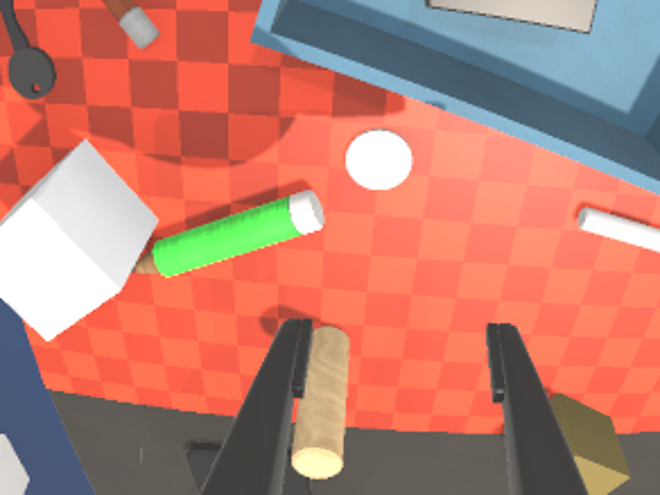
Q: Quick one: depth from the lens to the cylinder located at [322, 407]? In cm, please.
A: approximately 23.7 centimetres
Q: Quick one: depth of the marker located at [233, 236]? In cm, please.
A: approximately 23.7 centimetres
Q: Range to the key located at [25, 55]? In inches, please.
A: approximately 8.4 inches
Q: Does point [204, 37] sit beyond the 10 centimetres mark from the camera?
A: yep
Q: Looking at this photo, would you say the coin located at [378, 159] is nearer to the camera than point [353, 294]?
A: yep
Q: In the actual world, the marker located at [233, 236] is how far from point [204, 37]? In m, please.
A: approximately 0.074 metres
